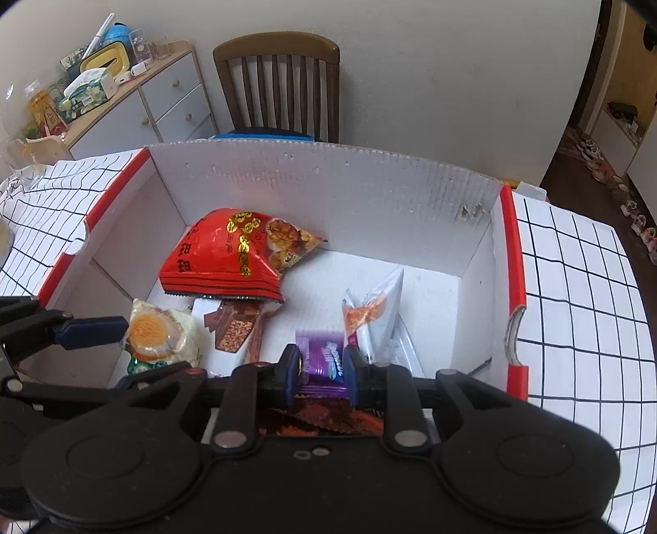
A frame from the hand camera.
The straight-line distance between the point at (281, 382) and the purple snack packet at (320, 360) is 44 millimeters.
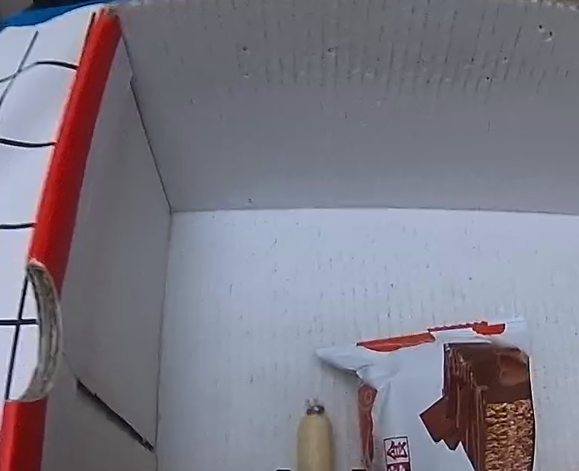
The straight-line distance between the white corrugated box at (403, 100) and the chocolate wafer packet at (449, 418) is 102 millimeters.
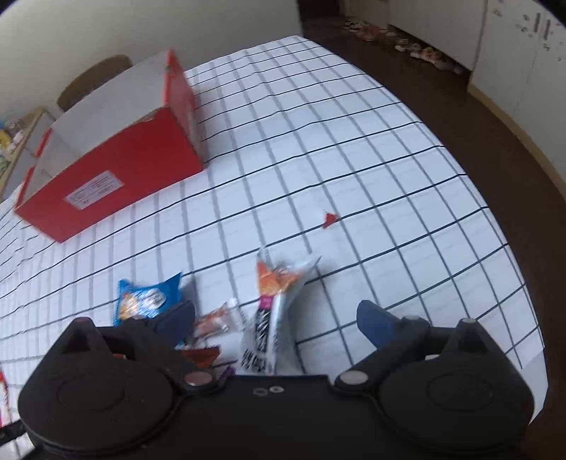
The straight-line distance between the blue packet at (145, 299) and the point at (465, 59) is 2131 millimeters.
